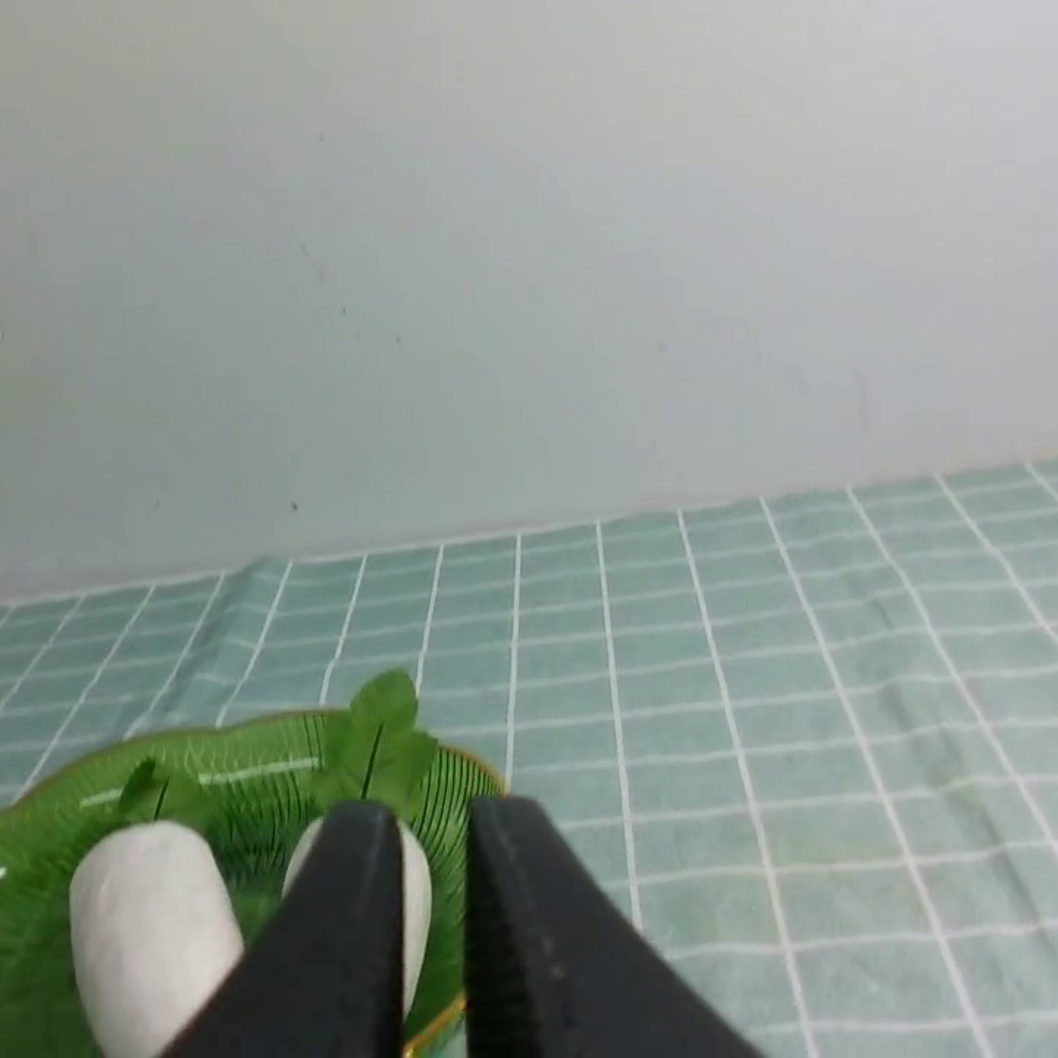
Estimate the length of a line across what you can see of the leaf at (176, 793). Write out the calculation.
True size ≈ 3.7 cm
Edge pixels: (122, 788), (213, 798)
Apparent size = √((213 − 122)² + (798 − 788)²) = 92 px
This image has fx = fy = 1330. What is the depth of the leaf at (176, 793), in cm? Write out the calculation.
Distance from the camera = focal length × true size / apparent size = 1330 × 3.7 / 92 = 53.5 cm
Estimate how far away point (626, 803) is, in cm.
54.0
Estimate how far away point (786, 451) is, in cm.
78.6
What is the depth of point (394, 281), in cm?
76.1
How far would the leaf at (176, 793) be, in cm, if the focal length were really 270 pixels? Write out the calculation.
Distance from the camera = focal length × true size / apparent size = 270 × 3.7 / 92 = 10.9 cm
